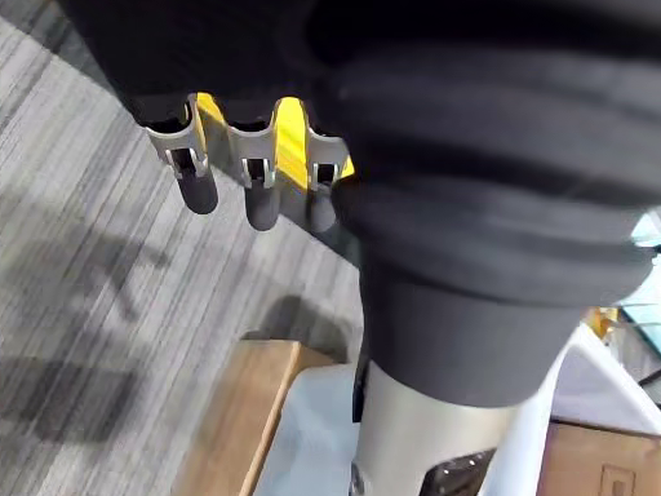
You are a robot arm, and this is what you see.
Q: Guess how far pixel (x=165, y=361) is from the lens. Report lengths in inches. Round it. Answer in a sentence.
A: Measured from the camera, pixel (x=165, y=361) is 22 inches away.
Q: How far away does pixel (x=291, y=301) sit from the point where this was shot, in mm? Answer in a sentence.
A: In this image, the depth of pixel (x=291, y=301) is roughly 672 millimeters.
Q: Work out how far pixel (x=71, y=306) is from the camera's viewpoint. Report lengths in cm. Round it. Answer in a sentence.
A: Seen from the camera, pixel (x=71, y=306) lies at a depth of 50 centimeters.
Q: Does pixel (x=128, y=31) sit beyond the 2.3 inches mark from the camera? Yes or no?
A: yes
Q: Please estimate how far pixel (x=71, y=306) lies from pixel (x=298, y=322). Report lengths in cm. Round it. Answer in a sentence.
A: Between pixel (x=71, y=306) and pixel (x=298, y=322), the distance is 33 centimeters.
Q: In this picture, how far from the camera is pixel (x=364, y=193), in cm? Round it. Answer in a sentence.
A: In this image, the depth of pixel (x=364, y=193) is roughly 7 centimeters.
